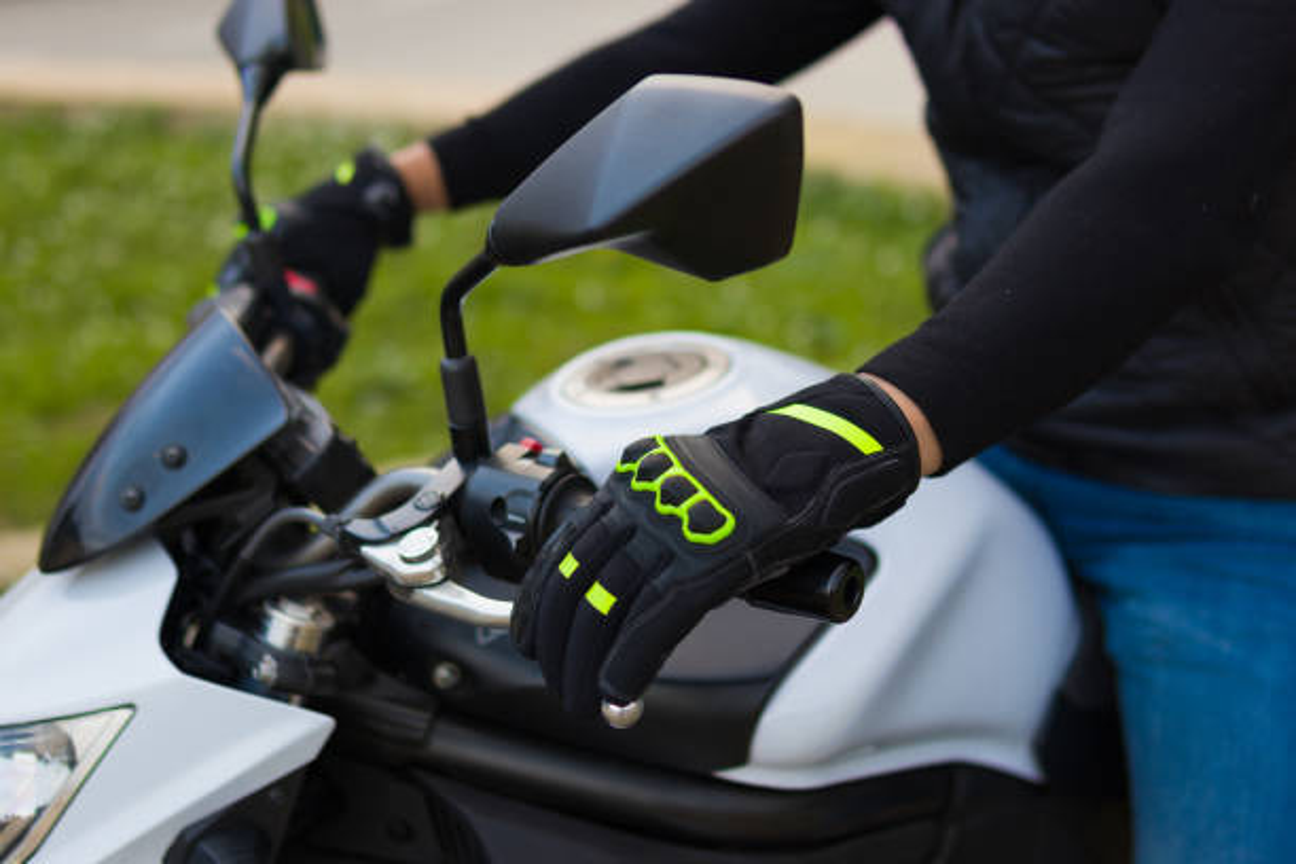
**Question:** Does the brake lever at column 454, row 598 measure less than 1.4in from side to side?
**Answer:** Yes.

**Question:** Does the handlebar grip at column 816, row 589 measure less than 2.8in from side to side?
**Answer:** Yes.

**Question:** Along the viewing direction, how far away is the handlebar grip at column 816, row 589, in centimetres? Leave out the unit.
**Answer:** 90.8

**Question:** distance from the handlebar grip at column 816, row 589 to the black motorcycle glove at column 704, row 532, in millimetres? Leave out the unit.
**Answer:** 63

